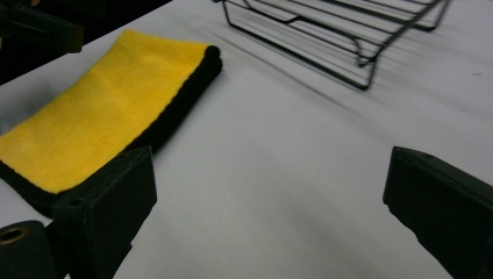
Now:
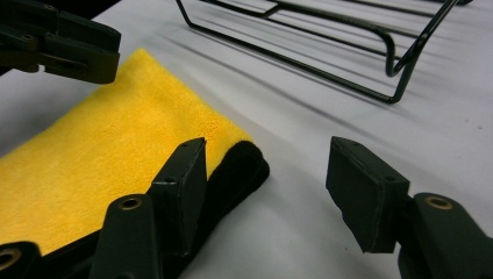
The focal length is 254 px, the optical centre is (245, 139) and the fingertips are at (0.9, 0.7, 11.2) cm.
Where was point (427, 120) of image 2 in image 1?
[385, 102]
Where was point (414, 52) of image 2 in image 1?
[376, 55]
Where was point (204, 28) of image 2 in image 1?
[239, 28]
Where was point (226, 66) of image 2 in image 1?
[254, 55]
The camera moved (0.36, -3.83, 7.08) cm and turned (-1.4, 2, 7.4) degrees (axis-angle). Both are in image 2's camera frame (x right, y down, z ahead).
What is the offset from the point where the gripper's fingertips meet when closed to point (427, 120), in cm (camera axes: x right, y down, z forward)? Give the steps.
In image 1: (385, 102)
Lens distortion: small
Corrected for the turn = (385, 102) rotated by (1.4, -2, -7.4) degrees = (368, 79)
Disparity in x = 368 − 427 = -59 px
Pixels from centre = 368 − 245 = 123 px
Depth = (focal length × move right − pixels from centre × move ahead) / disparity = (254 × 0.36 − 123 × 7.08) / (-59) = (91.44 − 870.84) / (-59) = -779.4 / (-59) = 13.2 cm
Right of the camera = (x − centre x) × depth / focal length = (427 − 245) × 13.2 / 254 = 9.5 cm
Down from the camera = (y − centre y) × depth / focal length = (120 − 139) × 13.2 / 254 = -1.0 cm
From the fingertips = (right, down, depth) − fingertips = (9.5, -1.0, 13.2) − (0.9, 0.7, 11.2) = (8.6, -1.7, 2.0) cm
If I closed now, would that point be between the fingertips? no
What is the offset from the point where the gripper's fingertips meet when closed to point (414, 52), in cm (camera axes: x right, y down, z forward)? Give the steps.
In image 1: (376, 55)
Lens distortion: small
Corrected for the turn = (376, 55) rotated by (1.4, -2, -7.4) degrees = (354, 34)
Disparity in x = 354 − 414 = -60 px
Pixels from centre = 354 − 245 = 109 px
Depth = (focal length × move right − pixels from centre × move ahead) / disparity = (254 × 0.36 − 109 × 7.08) / (-60) = (91.44 − 771.72) / (-60) = -680.28 / (-60) = 11.3 cm
Right of the camera = (x − centre x) × depth / focal length = (414 − 245) × 11.3 / 254 = 7.5 cm
Down from the camera = (y − centre y) × depth / focal length = (52 − 139) × 11.3 / 254 = -3.9 cm
From the fingertips = (right, down, depth) − fingertips = (7.5, -3.9, 11.3) − (0.9, 0.7, 11.2) = (6.6, -4.6, 0.1) cm
If I closed now, would that point be between the fingertips? no
